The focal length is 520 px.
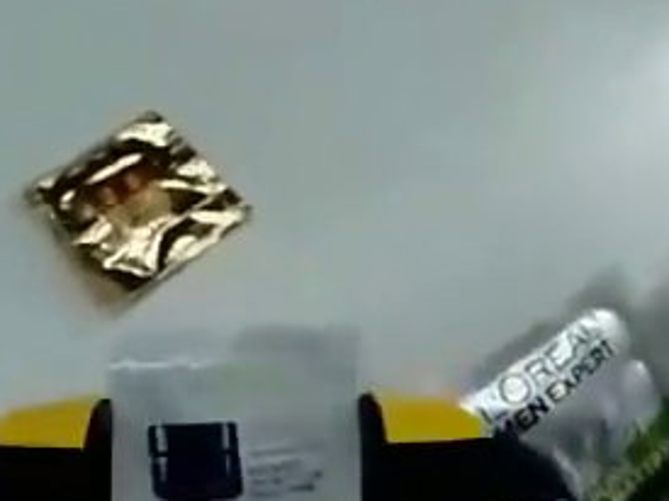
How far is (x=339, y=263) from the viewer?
0.600 feet

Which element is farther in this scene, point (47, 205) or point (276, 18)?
point (276, 18)

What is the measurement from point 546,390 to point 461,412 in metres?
0.090

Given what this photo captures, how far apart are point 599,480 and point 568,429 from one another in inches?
1.02

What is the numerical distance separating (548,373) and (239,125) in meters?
0.157

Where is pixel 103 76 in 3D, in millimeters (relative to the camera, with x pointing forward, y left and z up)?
(201, 101, 76)

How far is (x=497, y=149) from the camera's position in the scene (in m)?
0.226

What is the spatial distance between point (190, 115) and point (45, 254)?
83 millimetres

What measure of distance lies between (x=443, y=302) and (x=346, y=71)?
4.55 inches

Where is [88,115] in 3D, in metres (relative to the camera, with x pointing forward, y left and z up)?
(0.190, 0.101, 0.055)

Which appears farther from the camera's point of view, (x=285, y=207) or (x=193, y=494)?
(x=285, y=207)

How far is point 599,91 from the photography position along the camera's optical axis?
0.270m

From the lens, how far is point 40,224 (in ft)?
0.537

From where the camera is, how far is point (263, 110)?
0.685ft

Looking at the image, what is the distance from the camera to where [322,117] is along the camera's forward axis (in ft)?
0.699

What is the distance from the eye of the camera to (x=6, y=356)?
0.460 feet

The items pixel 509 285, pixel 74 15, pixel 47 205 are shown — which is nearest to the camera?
pixel 47 205

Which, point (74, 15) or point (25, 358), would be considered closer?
point (25, 358)

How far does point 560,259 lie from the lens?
205 mm

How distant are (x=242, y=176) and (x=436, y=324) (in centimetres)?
9.1

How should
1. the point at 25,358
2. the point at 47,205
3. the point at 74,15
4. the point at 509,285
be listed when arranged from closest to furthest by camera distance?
the point at 25,358 → the point at 47,205 → the point at 509,285 → the point at 74,15

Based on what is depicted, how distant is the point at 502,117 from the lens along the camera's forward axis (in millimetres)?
237

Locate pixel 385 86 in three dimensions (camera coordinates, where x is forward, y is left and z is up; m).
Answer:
(0.230, -0.026, 0.075)
